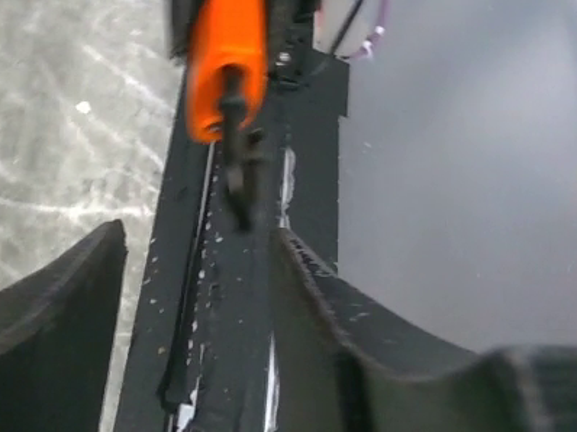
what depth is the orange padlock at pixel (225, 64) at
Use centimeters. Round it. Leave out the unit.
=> 15
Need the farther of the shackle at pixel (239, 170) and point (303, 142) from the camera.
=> point (303, 142)
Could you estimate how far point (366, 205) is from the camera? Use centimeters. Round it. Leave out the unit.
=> 52
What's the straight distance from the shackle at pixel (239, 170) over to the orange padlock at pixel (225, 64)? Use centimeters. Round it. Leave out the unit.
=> 3
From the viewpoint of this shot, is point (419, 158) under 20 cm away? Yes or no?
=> No
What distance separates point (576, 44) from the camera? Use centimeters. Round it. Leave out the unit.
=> 79
